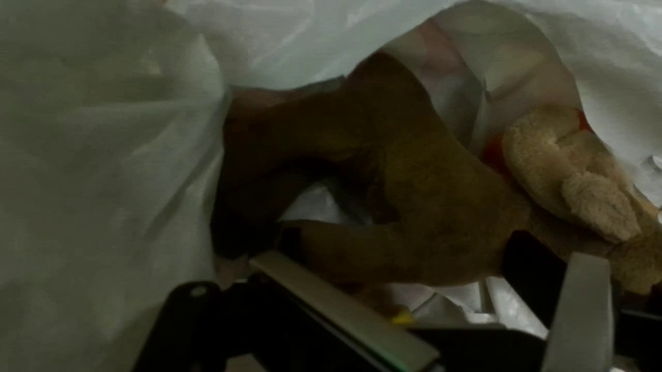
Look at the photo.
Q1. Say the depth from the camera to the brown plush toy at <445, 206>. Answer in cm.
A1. Roughly 14.4 centimeters from the viewpoint.

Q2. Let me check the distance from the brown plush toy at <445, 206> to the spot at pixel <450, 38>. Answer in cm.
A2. I get 7.8 centimeters.

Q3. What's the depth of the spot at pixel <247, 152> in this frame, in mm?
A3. Close to 151 millimeters.

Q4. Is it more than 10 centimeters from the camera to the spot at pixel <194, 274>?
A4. yes

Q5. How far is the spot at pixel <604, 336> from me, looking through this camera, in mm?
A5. Its depth is about 83 millimeters.

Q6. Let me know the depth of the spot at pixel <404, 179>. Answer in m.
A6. Estimated at 0.147 meters.

